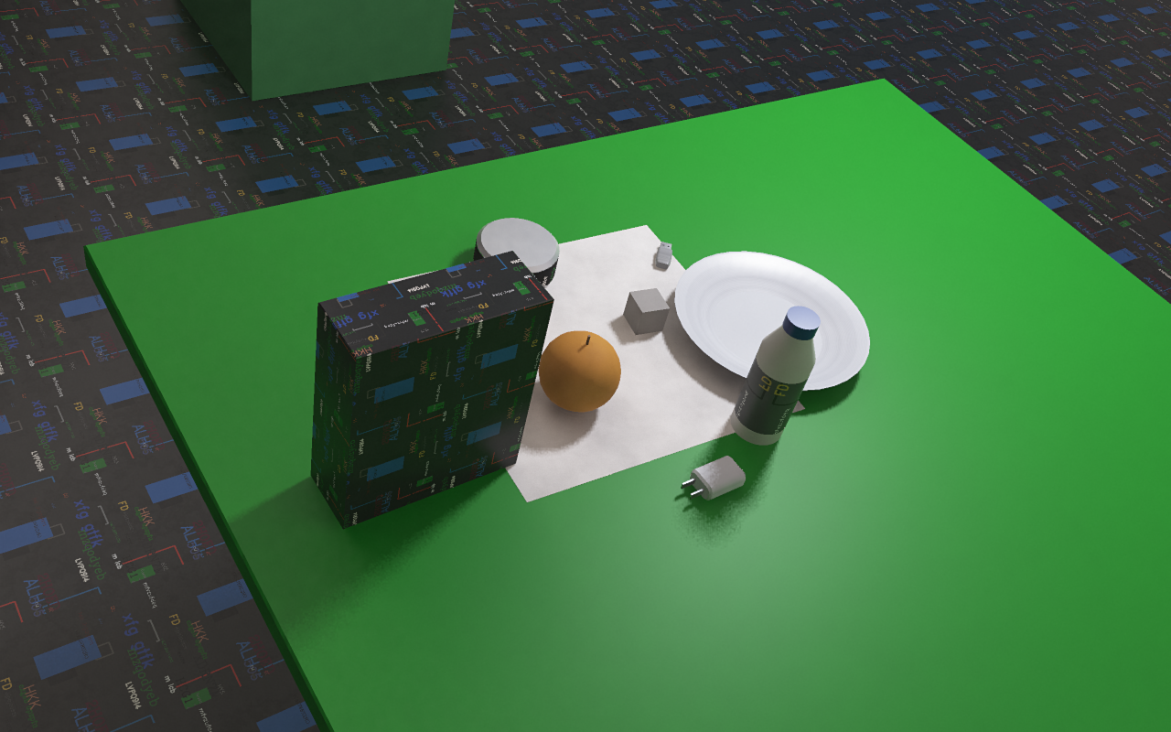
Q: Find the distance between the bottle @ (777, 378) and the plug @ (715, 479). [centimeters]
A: 10.4cm
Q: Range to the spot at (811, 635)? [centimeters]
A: 92.8cm
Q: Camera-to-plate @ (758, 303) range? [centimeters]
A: 121.1cm
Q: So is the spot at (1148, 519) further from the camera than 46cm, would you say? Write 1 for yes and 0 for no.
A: 1
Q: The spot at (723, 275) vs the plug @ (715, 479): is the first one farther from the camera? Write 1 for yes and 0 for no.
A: 1
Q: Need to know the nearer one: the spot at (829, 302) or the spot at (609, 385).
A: the spot at (609, 385)
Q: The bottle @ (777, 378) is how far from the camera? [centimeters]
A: 101.0cm
